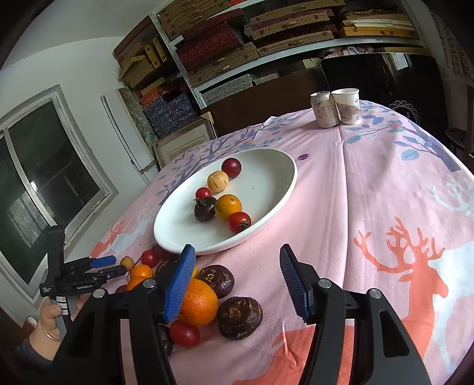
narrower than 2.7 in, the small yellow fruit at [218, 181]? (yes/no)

Yes

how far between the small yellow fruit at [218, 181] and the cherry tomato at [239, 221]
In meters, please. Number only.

0.130

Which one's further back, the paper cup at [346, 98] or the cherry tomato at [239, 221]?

paper cup

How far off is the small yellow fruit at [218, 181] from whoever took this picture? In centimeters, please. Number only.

32.6

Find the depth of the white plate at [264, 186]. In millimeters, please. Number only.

299

